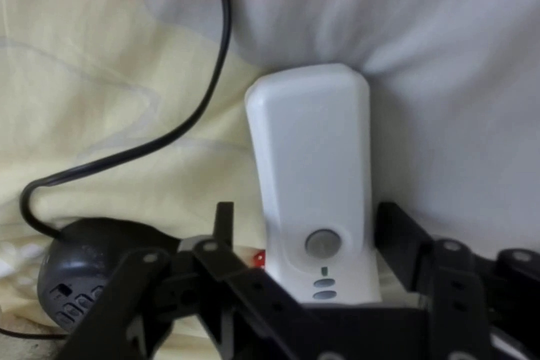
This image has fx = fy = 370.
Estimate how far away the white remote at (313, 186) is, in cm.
14.7
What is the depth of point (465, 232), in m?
0.164
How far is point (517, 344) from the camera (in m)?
0.109
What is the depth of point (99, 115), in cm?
17.1
